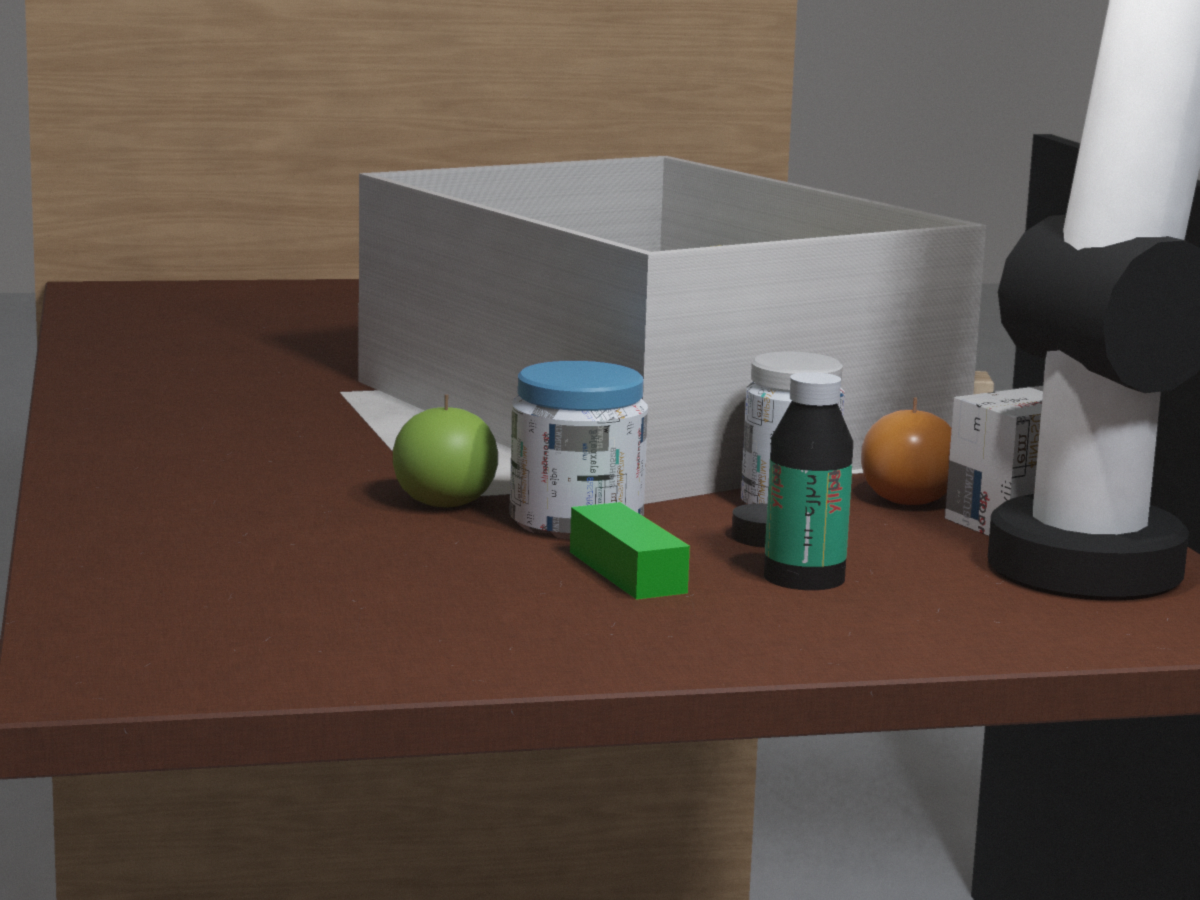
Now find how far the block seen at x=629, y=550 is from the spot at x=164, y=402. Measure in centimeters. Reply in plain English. Around 56 cm, point to point.
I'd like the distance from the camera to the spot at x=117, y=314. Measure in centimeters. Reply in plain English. Close to 204 cm.
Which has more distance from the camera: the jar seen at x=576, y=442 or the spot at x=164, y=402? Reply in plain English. The spot at x=164, y=402 is the more distant one.
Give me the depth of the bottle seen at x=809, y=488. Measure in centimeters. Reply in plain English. It's 131 cm away.
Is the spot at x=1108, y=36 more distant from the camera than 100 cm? yes
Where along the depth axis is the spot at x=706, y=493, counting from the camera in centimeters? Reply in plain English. I'd estimate 153 cm.
